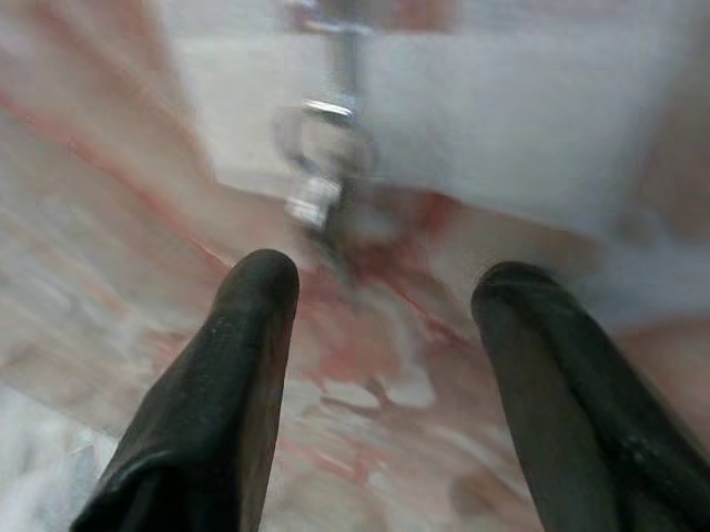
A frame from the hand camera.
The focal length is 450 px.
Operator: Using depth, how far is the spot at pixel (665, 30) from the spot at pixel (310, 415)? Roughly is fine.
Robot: 23 cm
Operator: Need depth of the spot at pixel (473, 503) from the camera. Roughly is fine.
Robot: 25 cm
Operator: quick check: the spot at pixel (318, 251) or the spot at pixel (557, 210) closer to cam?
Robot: the spot at pixel (557, 210)
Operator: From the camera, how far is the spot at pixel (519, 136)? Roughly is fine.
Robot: 8 cm
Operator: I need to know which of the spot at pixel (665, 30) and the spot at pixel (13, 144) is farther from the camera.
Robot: the spot at pixel (13, 144)
